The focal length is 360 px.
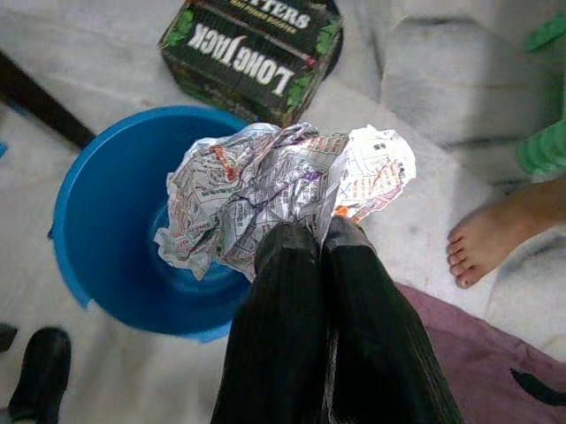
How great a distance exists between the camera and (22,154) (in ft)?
2.066

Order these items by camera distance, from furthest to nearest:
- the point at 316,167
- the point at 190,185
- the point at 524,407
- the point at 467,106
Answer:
the point at 467,106
the point at 524,407
the point at 190,185
the point at 316,167

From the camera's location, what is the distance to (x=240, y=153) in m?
0.130

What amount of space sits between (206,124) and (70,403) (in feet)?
1.686

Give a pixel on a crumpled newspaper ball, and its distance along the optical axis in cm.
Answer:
[275,189], 11.5 cm

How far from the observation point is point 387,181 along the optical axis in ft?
0.377

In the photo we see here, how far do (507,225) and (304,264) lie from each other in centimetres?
67.2

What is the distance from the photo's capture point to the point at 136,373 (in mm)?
603

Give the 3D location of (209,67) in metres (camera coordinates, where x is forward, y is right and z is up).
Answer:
(0.531, -0.109, 0.210)

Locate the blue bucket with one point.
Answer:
(107, 222)

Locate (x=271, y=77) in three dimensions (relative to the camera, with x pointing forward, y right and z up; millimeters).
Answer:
(532, -18, 196)

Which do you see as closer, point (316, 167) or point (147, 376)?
point (316, 167)

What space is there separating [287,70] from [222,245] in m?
0.462

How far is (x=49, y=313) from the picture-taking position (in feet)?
1.968

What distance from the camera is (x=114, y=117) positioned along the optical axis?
2.147 ft

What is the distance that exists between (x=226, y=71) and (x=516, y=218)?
0.536 meters

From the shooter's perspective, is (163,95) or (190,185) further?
(163,95)

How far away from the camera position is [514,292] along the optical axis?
26.55 inches

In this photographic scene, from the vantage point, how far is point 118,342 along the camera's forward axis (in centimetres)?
60.6
